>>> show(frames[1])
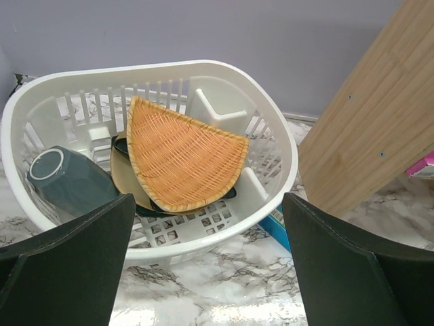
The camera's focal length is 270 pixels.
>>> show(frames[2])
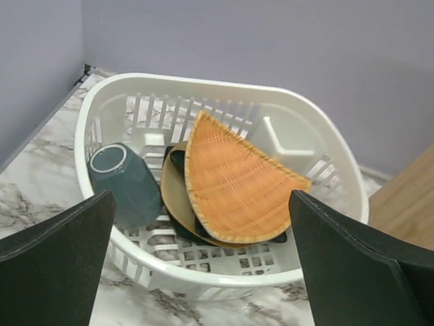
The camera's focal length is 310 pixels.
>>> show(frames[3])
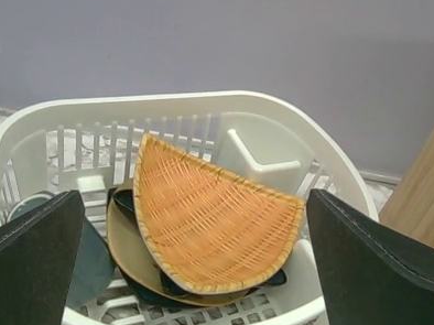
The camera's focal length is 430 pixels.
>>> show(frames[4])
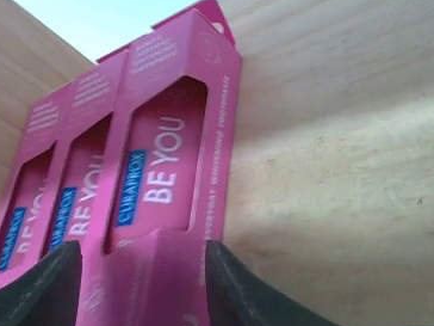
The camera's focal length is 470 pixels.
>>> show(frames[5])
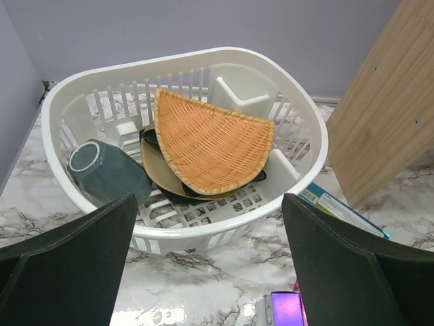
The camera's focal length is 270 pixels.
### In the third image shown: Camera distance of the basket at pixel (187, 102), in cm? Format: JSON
{"value_cm": 57.3}

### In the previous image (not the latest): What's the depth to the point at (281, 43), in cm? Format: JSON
{"value_cm": 20.2}

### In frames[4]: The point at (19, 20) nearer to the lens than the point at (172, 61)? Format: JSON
{"value": false}

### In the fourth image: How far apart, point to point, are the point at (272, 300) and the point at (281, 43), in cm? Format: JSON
{"value_cm": 13.3}

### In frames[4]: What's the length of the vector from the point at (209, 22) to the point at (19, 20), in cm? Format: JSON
{"value_cm": 12.4}

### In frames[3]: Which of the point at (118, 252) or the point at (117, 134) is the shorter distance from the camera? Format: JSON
{"value": "point at (118, 252)"}

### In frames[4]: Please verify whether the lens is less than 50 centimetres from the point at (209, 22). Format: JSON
{"value": true}

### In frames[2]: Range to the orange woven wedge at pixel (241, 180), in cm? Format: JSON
{"value_cm": 52.6}

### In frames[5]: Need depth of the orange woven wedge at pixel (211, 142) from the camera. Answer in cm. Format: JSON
{"value_cm": 48.8}

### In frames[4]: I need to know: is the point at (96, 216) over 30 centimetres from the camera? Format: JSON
{"value": false}

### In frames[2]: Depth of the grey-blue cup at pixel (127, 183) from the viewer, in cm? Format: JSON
{"value_cm": 38.9}

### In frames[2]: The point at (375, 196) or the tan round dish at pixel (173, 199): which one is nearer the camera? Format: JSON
{"value": "tan round dish at pixel (173, 199)"}

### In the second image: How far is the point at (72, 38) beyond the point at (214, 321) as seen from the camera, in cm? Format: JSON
{"value_cm": 18.5}

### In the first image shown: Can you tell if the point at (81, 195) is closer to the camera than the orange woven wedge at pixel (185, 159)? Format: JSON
{"value": true}

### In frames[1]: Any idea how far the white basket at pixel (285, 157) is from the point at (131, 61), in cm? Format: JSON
{"value_cm": 42.1}

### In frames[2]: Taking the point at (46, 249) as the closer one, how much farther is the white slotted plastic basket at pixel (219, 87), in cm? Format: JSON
{"value_cm": 42.8}

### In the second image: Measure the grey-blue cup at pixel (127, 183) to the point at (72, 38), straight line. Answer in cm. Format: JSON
{"value_cm": 40.7}

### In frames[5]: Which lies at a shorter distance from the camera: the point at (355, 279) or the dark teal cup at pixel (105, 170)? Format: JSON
{"value": "point at (355, 279)"}

